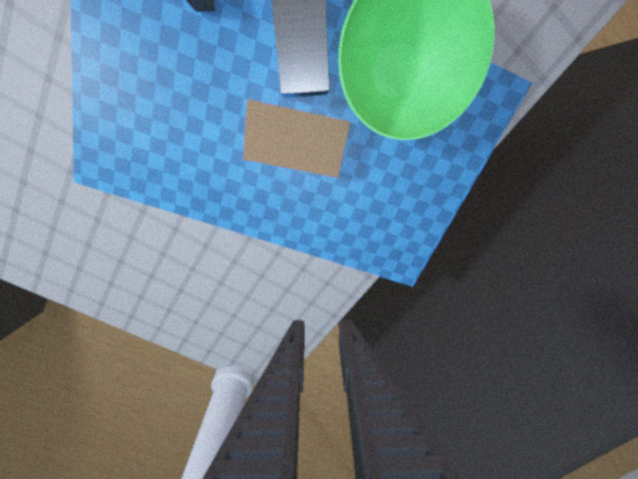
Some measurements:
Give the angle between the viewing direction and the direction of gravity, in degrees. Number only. 23
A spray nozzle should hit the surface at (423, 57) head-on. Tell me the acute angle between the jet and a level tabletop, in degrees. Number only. 52
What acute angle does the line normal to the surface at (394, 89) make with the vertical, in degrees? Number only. 0
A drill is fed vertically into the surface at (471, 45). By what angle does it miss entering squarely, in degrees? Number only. 63
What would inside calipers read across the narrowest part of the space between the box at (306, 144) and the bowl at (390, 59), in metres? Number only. 0.02
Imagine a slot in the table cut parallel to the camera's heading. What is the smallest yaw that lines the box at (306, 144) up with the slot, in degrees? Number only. 75
